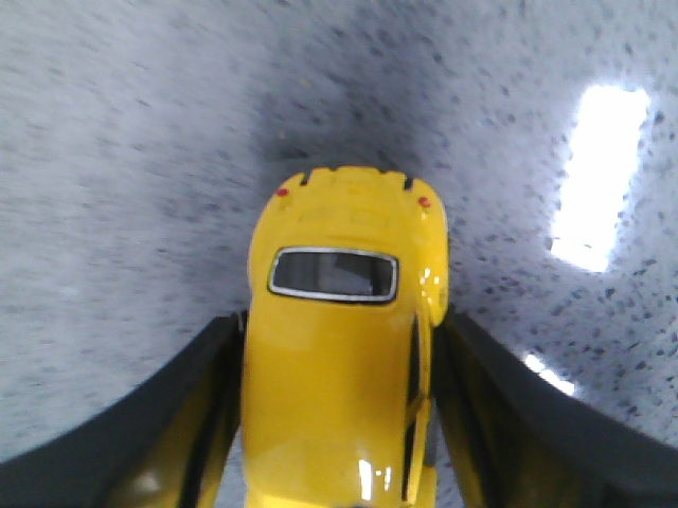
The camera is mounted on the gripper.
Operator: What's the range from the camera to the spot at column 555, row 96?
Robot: approx. 13.5cm
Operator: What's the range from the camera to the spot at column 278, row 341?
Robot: approx. 10.4cm
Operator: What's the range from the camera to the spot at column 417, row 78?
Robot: approx. 14.2cm
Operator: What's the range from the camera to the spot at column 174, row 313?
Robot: approx. 17.4cm
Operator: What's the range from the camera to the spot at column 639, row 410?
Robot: approx. 14.3cm
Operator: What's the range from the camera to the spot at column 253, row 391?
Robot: approx. 10.3cm
